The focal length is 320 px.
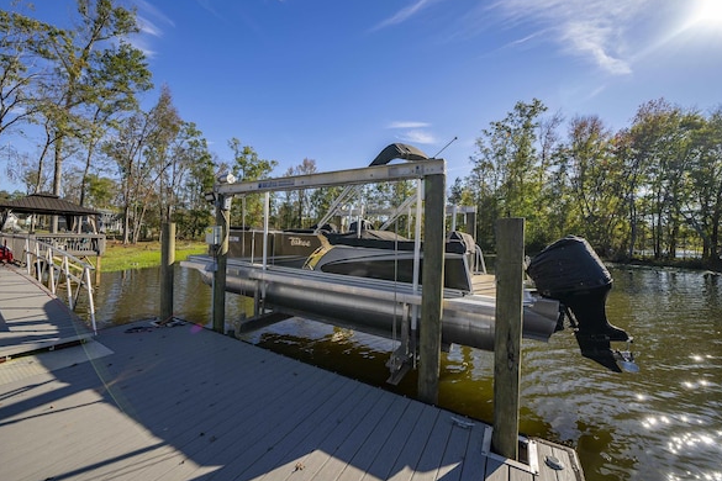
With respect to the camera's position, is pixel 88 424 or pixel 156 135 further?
pixel 156 135

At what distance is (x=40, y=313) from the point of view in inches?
196

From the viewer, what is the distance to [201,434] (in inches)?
98.9

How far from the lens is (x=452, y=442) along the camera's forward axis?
2590 mm

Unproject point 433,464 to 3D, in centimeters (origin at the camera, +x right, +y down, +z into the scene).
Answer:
(51, 159, 233)

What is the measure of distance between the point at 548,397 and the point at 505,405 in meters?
2.76

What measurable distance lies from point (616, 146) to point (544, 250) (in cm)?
2919

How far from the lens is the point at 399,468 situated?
2.28 metres

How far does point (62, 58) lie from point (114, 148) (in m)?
8.98

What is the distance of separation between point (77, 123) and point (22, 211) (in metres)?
5.69

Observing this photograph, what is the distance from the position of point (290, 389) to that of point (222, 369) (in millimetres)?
984

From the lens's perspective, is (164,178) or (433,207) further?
(164,178)

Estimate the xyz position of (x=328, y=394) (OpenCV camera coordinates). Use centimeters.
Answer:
(-33, 156, 329)

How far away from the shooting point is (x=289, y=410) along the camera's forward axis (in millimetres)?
2948

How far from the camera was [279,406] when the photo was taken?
300 centimetres

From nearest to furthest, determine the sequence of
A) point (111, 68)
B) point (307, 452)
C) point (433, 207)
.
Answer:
point (307, 452)
point (433, 207)
point (111, 68)

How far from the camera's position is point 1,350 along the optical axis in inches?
141

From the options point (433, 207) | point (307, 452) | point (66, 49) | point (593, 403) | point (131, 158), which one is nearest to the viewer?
point (307, 452)

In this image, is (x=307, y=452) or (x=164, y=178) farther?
(x=164, y=178)

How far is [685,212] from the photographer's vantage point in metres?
24.4

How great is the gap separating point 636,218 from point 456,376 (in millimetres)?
29120

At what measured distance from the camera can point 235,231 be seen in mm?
6752

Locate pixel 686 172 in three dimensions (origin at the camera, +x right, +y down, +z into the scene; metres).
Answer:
(23.19, -4.92, 23.30)
